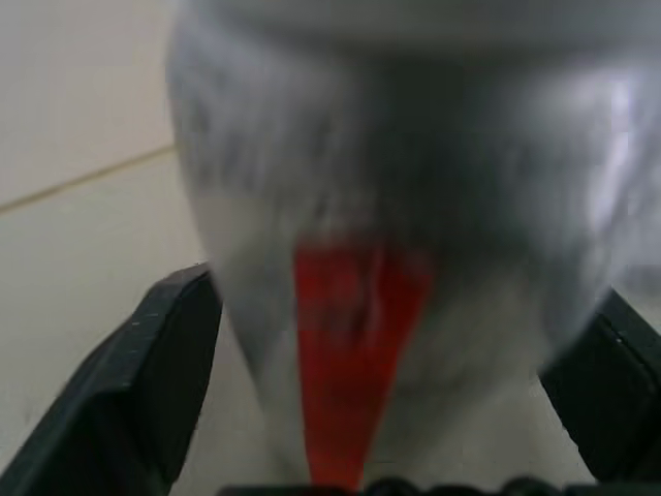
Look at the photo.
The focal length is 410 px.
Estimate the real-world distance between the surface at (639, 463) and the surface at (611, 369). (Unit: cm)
Approximately 1.4 cm
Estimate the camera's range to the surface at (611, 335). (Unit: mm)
Approximately 68 mm
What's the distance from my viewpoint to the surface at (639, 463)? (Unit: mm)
Approximately 62 mm
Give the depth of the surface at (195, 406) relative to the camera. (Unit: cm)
Approximately 7.4 cm
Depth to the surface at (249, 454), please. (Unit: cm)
Approximately 8.1 cm
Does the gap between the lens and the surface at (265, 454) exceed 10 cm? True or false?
False
